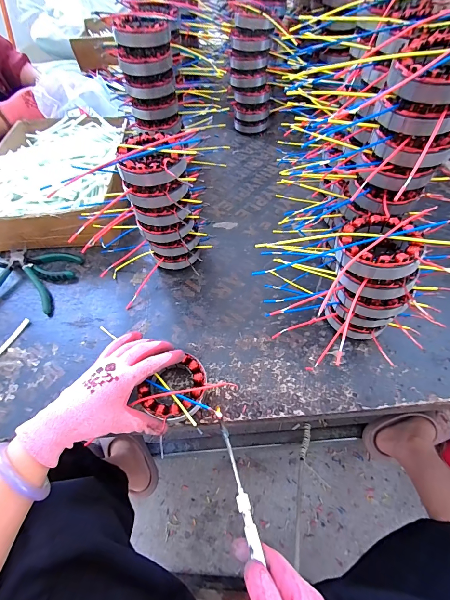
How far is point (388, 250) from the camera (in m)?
0.305
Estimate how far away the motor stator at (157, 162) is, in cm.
37.8
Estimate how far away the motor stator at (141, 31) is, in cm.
46.6
